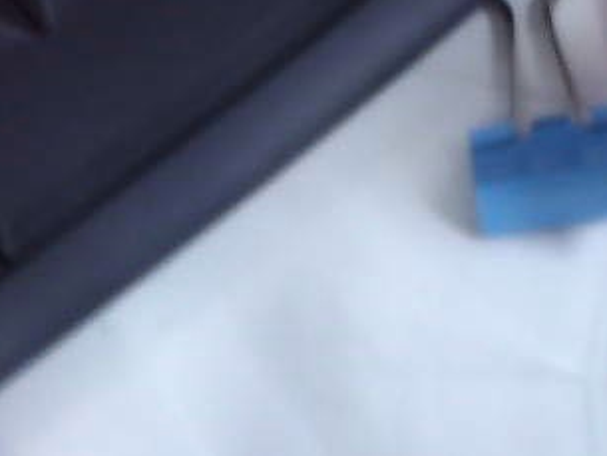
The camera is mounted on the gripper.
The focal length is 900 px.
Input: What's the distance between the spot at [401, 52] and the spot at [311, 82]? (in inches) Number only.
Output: 0.6
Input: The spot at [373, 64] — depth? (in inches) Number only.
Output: 5.4
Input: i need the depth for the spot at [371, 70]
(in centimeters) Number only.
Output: 13.8
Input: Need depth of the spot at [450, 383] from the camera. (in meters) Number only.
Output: 0.126
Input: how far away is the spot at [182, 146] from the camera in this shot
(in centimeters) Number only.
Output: 13.2
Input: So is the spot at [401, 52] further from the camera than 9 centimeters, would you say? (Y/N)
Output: Y
